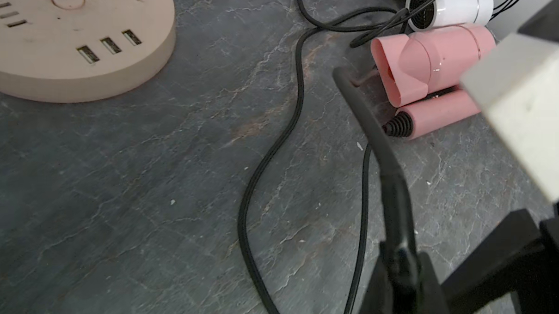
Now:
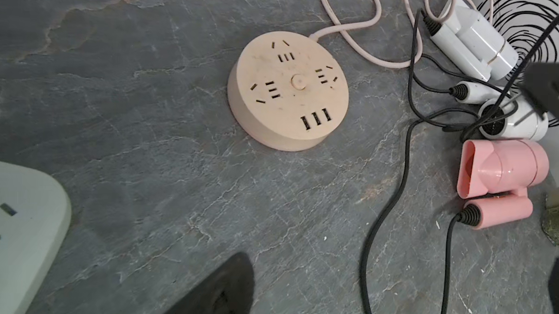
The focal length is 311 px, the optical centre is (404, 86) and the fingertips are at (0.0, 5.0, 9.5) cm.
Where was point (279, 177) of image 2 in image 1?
[74, 140]
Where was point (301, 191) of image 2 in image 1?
[120, 151]
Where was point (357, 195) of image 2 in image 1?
[224, 137]
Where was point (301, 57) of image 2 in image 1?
out of view
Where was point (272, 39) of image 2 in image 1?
out of view
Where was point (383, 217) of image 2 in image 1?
[272, 155]
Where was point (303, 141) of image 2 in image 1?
[90, 80]
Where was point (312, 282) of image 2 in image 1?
[155, 262]
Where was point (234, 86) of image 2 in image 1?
out of view
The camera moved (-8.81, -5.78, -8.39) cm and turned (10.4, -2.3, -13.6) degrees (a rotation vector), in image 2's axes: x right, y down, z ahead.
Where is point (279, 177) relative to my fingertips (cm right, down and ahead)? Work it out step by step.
In image 1: (74, 140)
Lens distortion: small
With the camera's turn undone = (74, 140) rotated by (-10.4, 2.3, 13.6) degrees = (82, 118)
Parallax in x = 82 − 279 = -197 px
Pixels from centre = 82 − 404 = -322 px
Depth = (focal length × move right − pixels from centre × move ahead) / parallax = (311 × (-8.81) − (-322) × (-8.39)) / (-197) = (-2739.91 − 2701.58) / (-197) = -5441.49 / (-197) = 27.6 cm
Right of the camera ≈ -11.0 cm
Down from the camera ≈ 7.5 cm
Offset = (right, down, depth) − fingertips = (-11.0, 7.5, 27.6) − (0.0, 5.0, 9.5) = (-11.0, 2.5, 18.1) cm
Between the fingers? no
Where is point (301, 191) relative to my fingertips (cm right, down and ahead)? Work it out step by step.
In image 1: (120, 151)
Lens distortion: small
With the camera's turn undone = (120, 151) rotated by (-10.4, 2.3, 13.6) degrees = (119, 140)
Parallax in x = 119 − 301 = -182 px
Pixels from centre = 119 − 404 = -285 px
Depth = (focal length × move right − pixels from centre × move ahead) / parallax = (311 × (-8.81) − (-285) × (-8.39)) / (-182) = (-2739.91 − 2391.15) / (-182) = -5131.06 / (-182) = 28.2 cm
Right of the camera ≈ -9.3 cm
Down from the camera ≈ 8.9 cm
Offset = (right, down, depth) − fingertips = (-9.3, 8.9, 28.2) − (0.0, 5.0, 9.5) = (-9.3, 3.9, 18.7) cm
Between the fingers? no
